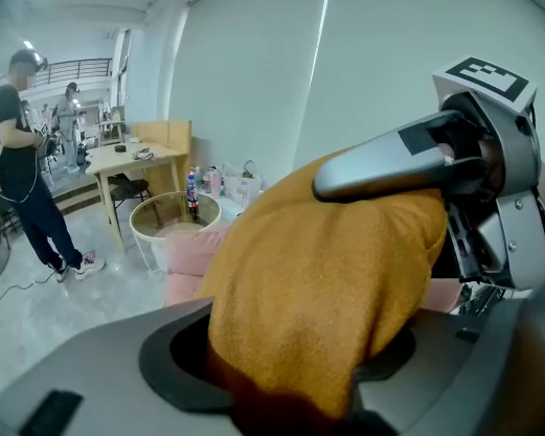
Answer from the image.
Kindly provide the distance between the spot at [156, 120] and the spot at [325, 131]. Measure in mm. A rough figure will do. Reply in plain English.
As the crow flies, the spot at [156, 120] to the spot at [325, 131] is 1805 mm.
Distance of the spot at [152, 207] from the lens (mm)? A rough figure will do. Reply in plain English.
The spot at [152, 207] sits 1091 mm from the camera.
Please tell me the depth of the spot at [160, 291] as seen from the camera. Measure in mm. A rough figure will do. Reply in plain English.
The estimated depth of the spot at [160, 291] from the camera is 896 mm.
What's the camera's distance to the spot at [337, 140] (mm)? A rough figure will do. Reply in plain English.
Relative to the camera, the spot at [337, 140] sits at a depth of 787 mm.
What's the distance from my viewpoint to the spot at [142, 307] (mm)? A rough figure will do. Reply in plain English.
From where the picture was taken, the spot at [142, 307] is about 759 mm away.
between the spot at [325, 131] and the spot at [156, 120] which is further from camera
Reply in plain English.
When the spot at [325, 131] and the spot at [156, 120] are compared by camera distance, the farther is the spot at [156, 120].
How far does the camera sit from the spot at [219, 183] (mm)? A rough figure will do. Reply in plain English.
From the look of it, the spot at [219, 183] is 1238 mm from the camera.
